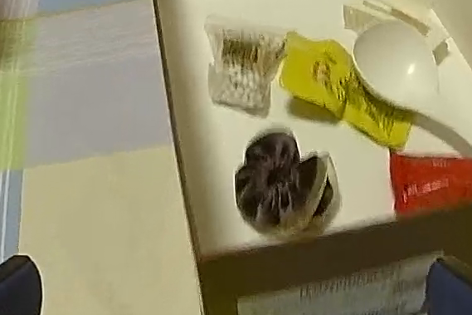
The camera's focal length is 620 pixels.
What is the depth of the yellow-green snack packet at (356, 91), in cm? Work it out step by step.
True size: about 10.2 cm
Edges: (286, 52), (411, 122)
Size in the image = sqrt((411 - 286)^2 + (122 - 52)^2) = 143 px
Distance from the camera = focal length * true size / size in the image = 620 * 10.2 / 143 = 44.2 cm
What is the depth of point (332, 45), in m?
0.46
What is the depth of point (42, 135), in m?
0.42
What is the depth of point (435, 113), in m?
0.42
